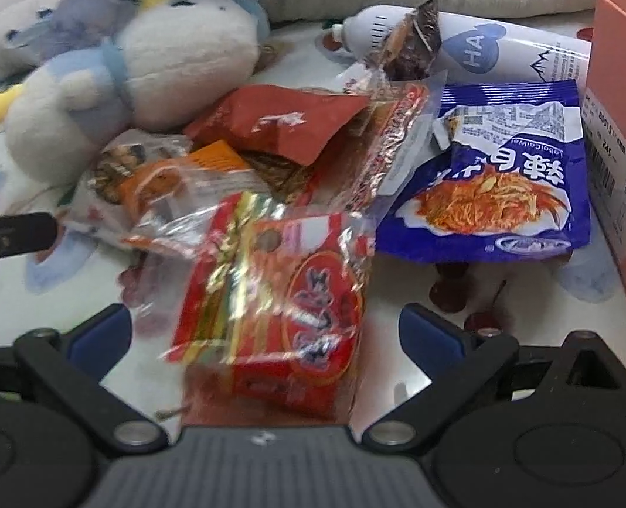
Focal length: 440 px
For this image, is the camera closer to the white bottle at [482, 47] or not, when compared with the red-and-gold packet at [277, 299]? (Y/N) N.
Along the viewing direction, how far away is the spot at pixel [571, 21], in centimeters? 36.0 cm.
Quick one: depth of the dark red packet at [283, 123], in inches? 9.3 in.
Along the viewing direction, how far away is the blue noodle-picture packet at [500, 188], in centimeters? 19.7 cm.
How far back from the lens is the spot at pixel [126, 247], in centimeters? 24.5 cm.
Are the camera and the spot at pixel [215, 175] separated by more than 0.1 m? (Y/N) Y.
